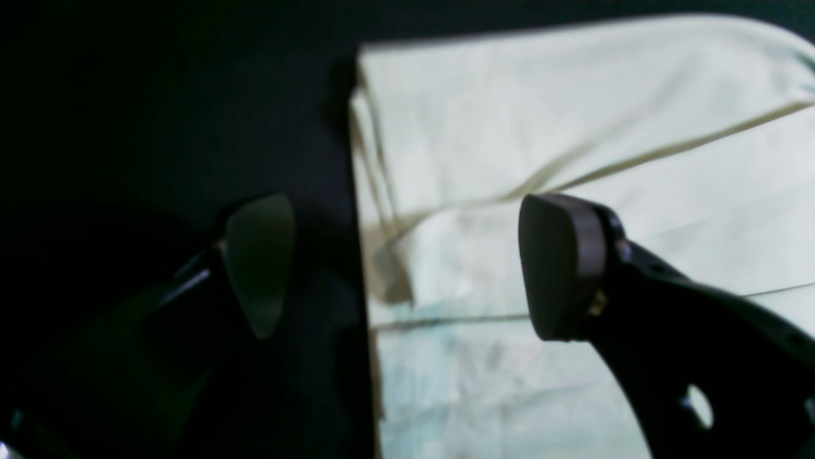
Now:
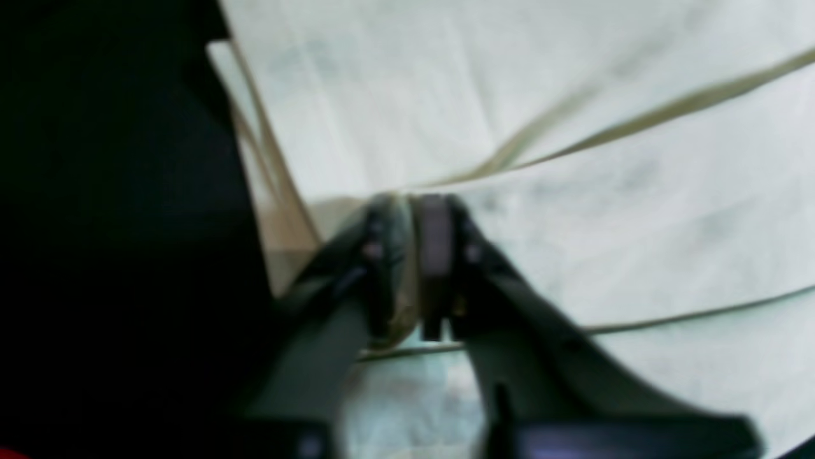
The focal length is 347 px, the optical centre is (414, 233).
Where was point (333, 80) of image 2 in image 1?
[424, 124]
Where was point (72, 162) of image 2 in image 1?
[229, 162]
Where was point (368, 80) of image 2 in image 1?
[447, 125]
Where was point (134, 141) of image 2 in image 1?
[278, 152]
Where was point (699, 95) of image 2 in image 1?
[659, 154]
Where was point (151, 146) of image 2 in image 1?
[290, 157]
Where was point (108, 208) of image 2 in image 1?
[250, 198]
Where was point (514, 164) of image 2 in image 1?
[540, 190]
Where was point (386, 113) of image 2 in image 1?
[457, 148]
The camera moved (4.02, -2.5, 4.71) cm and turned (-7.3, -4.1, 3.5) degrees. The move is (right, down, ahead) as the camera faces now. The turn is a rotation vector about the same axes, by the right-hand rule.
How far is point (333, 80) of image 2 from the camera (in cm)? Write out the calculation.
Same point in image 1: (424, 124)
Lens distortion: small
Corrected for the turn = (424, 124) rotated by (7.3, 4.1, -3.5) degrees = (442, 71)
Disparity in x = 442 - 333 = 109 px
Pixels from centre = 442 - 414 = 28 px
Depth = (focal length × move right - pixels from centre × move ahead) / disparity = (347 × 4.02 - 28 × 4.71) / 109 = (1394.94 - 131.88) / 109 = 1263.06 / 109 = 11.6 cm
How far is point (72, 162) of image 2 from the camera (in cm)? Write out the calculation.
Same point in image 1: (229, 162)
Lens distortion: small
Corrected for the turn = (229, 162) rotated by (7.3, 4.1, -3.5) degrees = (249, 129)
Disparity in x = 249 - 72 = 177 px
Pixels from centre = 249 - 414 = -165 px
Depth = (focal length × move right - pixels from centre × move ahead) / disparity = (347 × 4.02 - (-165) × 4.71) / 177 = (1394.94 - (-777.15)) / 177 = 2172.09 / 177 = 12.3 cm
